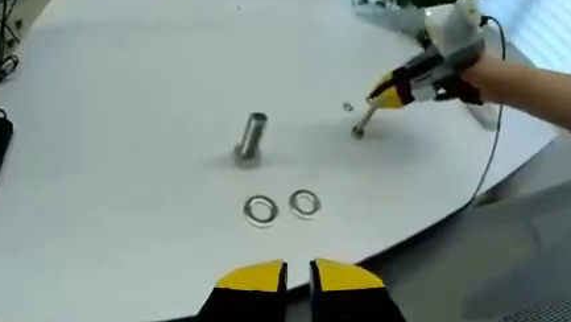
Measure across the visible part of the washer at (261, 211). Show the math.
True size ≈ 3.5 cm
Edges: (247, 200), (273, 220)
Size in pixels = √((273 - 247)² + (220 - 200)²) = 33 px
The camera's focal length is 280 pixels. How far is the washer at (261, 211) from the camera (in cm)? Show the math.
Depth = focal length · true size / size in pixels = 280 · 3.5 / 33 = 29.7 cm
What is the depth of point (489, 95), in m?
0.31
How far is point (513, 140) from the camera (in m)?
0.69
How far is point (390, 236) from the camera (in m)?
0.31
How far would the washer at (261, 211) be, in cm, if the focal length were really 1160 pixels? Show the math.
Depth = focal length · true size / size in pixels = 1160 · 3.5 / 33 = 123.0 cm
